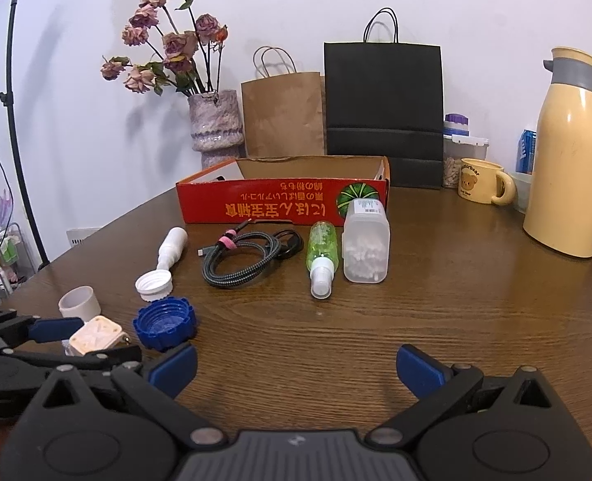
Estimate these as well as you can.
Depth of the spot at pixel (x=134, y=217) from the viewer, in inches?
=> Approx. 22.9 inches.
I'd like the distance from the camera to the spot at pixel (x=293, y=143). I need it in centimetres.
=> Approx. 70.2 centimetres.
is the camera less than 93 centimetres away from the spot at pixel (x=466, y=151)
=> Yes.
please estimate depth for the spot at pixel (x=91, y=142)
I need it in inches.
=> Approx. 36.0 inches.
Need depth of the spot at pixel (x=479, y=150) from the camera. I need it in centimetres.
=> Approx. 56.8 centimetres.
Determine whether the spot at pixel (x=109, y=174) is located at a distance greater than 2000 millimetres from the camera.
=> No.
